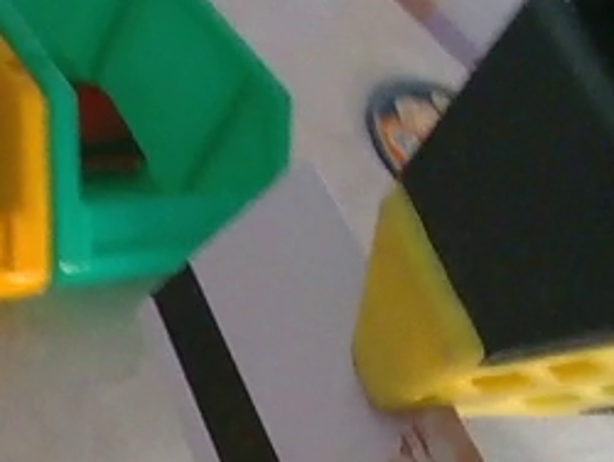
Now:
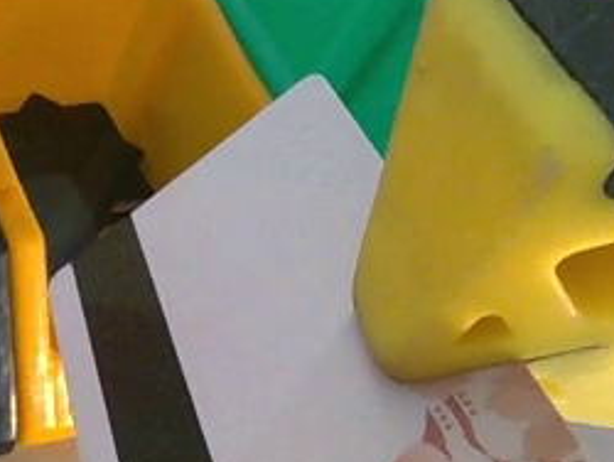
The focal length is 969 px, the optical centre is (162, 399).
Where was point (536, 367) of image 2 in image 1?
moved
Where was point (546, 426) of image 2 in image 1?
moved
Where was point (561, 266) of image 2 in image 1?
moved
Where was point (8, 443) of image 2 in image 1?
out of view
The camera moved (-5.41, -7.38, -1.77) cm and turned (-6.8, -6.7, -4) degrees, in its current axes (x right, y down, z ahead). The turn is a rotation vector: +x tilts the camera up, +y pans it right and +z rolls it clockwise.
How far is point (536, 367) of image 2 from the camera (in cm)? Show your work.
In image 1: it moved, so can't triangulate
Estimated depth ≈ 9.6 cm
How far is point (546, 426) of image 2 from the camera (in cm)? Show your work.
In image 1: it moved, so can't triangulate
Estimated depth ≈ 9.0 cm
